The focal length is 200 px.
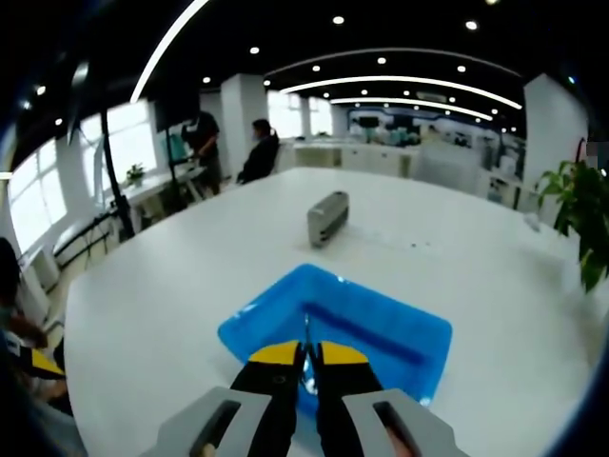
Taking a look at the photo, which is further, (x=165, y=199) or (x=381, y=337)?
(x=165, y=199)

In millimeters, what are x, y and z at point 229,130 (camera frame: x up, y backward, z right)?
(2210, -3339, -1535)

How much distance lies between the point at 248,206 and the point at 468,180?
1365mm

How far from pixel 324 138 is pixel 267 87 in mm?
2054

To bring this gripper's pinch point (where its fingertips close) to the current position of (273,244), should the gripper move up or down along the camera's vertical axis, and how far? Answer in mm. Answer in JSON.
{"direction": "up", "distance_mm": 58}

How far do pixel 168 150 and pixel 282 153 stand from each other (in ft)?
6.275

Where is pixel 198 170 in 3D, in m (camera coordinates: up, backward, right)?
(0.744, -1.782, -1.132)

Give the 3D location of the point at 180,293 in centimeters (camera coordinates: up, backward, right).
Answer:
(-7.9, -26.0, -19.6)

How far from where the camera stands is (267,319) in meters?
0.194

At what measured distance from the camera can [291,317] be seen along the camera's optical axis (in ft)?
0.718

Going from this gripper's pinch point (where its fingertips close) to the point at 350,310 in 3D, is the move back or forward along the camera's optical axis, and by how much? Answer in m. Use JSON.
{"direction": "forward", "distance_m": 0.075}

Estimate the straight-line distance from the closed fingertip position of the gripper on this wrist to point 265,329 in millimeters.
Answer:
89

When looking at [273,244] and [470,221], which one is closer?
[273,244]

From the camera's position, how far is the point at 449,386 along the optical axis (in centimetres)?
12.1

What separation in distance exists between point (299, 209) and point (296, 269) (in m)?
0.316

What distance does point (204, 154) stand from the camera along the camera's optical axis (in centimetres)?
190.2

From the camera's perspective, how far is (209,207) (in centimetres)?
60.0

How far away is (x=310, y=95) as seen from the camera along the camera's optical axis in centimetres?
473.1

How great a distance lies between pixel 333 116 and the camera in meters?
5.116

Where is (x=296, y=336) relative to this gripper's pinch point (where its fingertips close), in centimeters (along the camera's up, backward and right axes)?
(-3.9, -7.4, -1.6)

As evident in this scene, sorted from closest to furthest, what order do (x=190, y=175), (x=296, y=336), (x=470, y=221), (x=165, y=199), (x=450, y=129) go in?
1. (x=296, y=336)
2. (x=470, y=221)
3. (x=190, y=175)
4. (x=165, y=199)
5. (x=450, y=129)

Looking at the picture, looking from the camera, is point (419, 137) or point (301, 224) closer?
point (301, 224)

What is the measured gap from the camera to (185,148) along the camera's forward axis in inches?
50.42

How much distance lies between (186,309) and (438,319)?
11.73 inches

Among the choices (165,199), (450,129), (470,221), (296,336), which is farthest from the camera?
(450,129)

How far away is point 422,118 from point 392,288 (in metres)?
5.794

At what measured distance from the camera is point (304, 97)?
4748 millimetres
